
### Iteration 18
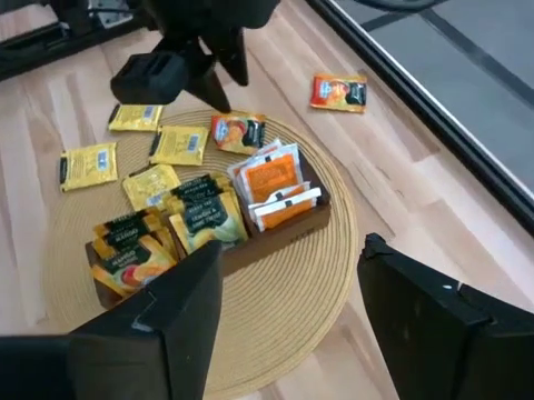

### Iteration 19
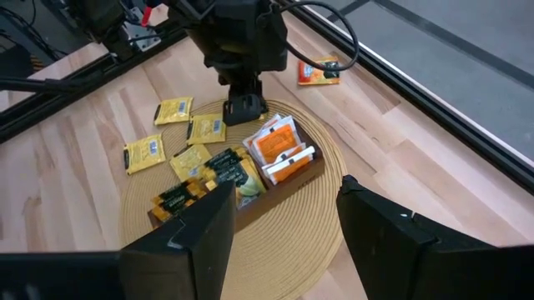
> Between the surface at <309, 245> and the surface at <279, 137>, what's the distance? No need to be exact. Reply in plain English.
The surface at <309, 245> and the surface at <279, 137> are 6 inches apart.
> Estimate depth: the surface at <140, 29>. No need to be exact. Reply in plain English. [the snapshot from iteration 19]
The surface at <140, 29> appears at a camera distance of 24 inches.
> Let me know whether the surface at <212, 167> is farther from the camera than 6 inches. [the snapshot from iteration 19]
Yes
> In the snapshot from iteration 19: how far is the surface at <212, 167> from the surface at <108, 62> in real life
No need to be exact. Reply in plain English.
The surface at <108, 62> and the surface at <212, 167> sit about 18 inches from each other.
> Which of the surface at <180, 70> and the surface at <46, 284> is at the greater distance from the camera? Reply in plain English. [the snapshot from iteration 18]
Comparing how far the surface at <180, 70> and the surface at <46, 284> are from the camera, the farther is the surface at <46, 284>.
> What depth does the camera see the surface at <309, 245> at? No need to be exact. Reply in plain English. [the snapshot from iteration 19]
The camera depth at the surface at <309, 245> is 14 inches.
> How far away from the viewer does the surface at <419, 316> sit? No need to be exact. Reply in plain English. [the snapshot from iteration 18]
Along the camera's viewing axis, the surface at <419, 316> is 3 inches out.
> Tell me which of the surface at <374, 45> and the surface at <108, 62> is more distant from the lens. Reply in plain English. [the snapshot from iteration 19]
When the surface at <374, 45> and the surface at <108, 62> are compared by camera distance, the farther is the surface at <374, 45>.
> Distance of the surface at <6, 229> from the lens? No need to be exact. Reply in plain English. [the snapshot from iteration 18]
The distance from the camera to the surface at <6, 229> is 18 inches.
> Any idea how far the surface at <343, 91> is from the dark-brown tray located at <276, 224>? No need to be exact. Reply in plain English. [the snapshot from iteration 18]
The direct distance between the surface at <343, 91> and the dark-brown tray located at <276, 224> works out to 10 inches.
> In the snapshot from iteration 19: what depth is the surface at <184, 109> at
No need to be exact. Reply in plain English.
The surface at <184, 109> sits 21 inches from the camera.
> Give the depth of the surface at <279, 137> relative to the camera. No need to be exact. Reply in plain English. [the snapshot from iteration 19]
The camera is separated from the surface at <279, 137> by 15 inches.
